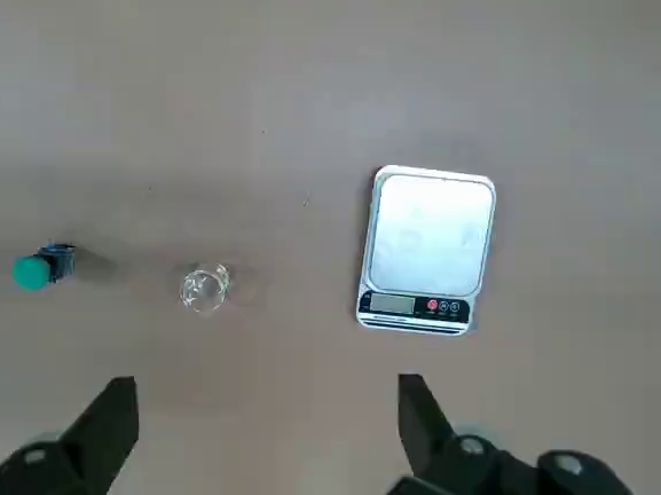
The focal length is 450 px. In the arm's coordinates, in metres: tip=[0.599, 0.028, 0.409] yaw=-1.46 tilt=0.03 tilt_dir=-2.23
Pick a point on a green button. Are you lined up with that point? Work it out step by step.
Green button: pixel (31, 268)
Where the gripper would land: (284, 222)
Error right in the picture: about -0.273 m
Error up in the picture: about -0.038 m
Picture right, in the arm's axes = (cos(yaw), sin(yaw)) = (cos(-1.46), sin(-1.46)) = (0.111, -0.994)
Picture up, in the arm's axes = (-sin(yaw), cos(yaw)) = (0.994, 0.111)
Move = error right * picture right + error up * picture up = -0.273 * (0.111, -0.994) + (-0.038) * (0.994, 0.111) = (-0.068, 0.267) m
Target = tip + move = (0.599, 0.028) + (-0.068, 0.267) = (0.531, 0.295) m
Distance to move = sqrt((-0.068)^2 + 0.267^2) = 0.276 m
Lined up (within 0.02 m)? 0.276 >= 0.02, so no
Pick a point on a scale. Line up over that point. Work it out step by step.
Scale: pixel (430, 222)
Where the gripper would land: (284, 222)
Error right in the picture: about 0.172 m
Error up in the picture: about 0.003 m
Picture right, in the arm's axes = (cos(yaw), sin(yaw)) = (cos(-1.46), sin(-1.46)) = (0.111, -0.994)
Picture up, in the arm's axes = (-sin(yaw), cos(yaw)) = (0.994, 0.111)
Move = error right * picture right + error up * picture up = 0.172 * (0.111, -0.994) + 0.003 * (0.994, 0.111) = (0.022, -0.171) m
Target = tip + move = (0.599, 0.028) + (0.022, -0.171) = (0.621, -0.143) m
Distance to move = sqrt(0.022^2 + (-0.171)^2) = 0.172 m
Lined up before moving (within 0.02 m)? 0.172 >= 0.02, so no
